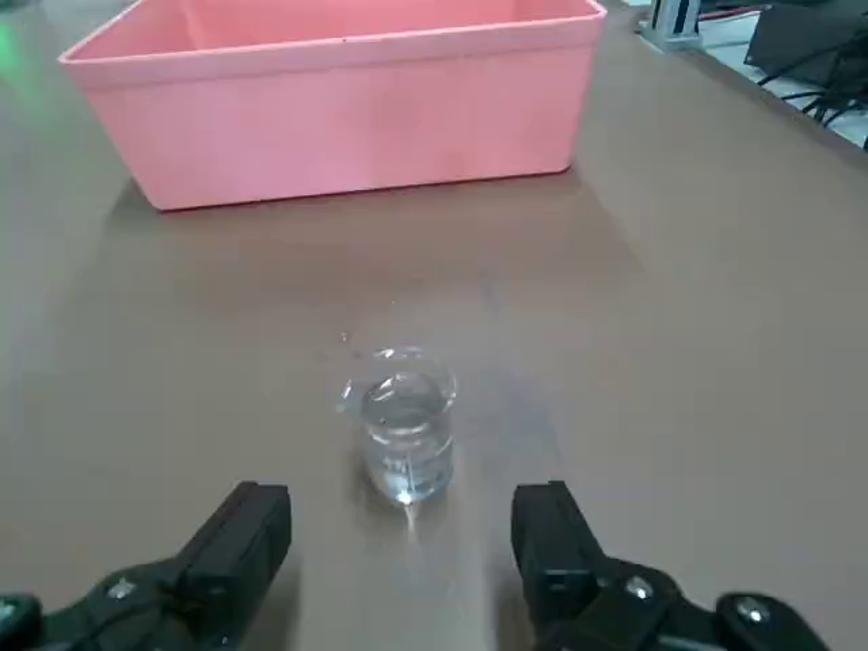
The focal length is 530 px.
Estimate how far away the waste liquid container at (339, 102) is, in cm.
32.5
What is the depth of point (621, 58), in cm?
55.3
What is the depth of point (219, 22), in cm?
48.3
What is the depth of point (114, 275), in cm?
31.7
